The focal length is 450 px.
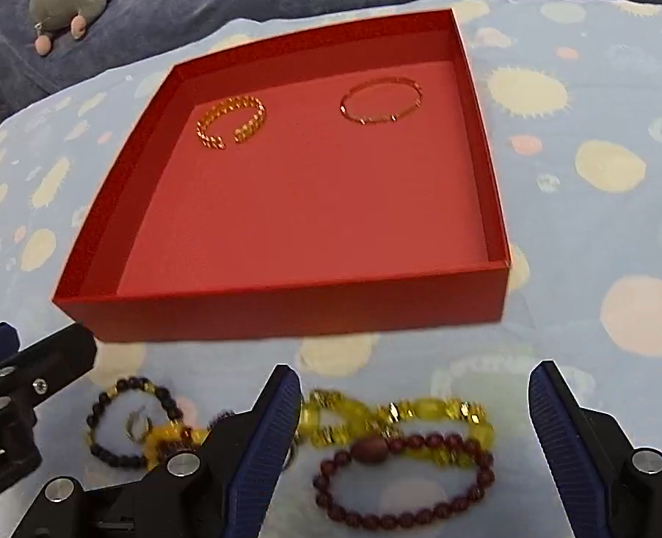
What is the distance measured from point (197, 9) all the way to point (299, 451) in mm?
928

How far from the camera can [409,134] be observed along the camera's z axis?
29.3cm

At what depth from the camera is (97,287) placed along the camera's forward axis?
0.869 feet

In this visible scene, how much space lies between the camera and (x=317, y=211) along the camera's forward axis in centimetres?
27.6

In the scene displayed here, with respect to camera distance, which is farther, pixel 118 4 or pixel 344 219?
pixel 118 4

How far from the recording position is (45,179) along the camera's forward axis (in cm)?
41.5

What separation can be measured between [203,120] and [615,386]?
1.157ft

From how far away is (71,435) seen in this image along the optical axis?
0.235 metres

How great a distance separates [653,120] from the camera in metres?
0.249

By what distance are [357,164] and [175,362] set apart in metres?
0.165

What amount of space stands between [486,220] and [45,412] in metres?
0.299

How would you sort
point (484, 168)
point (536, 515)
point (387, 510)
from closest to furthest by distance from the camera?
1. point (536, 515)
2. point (387, 510)
3. point (484, 168)

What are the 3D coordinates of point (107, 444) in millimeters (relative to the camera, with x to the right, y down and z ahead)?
(-132, 98, 226)

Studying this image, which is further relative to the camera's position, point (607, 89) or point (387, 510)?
point (607, 89)

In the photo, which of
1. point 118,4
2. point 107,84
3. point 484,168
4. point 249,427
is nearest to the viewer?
point 249,427

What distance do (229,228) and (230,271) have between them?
34 millimetres

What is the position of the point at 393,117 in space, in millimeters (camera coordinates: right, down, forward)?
(41, -106, 305)

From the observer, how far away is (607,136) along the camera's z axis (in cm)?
25.1

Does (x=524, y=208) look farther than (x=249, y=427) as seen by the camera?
Yes

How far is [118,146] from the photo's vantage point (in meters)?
0.398

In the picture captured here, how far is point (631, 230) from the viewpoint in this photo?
20.9 centimetres

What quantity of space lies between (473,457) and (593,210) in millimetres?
153

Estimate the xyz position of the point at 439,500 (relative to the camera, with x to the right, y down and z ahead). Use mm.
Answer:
(42, 97, 169)
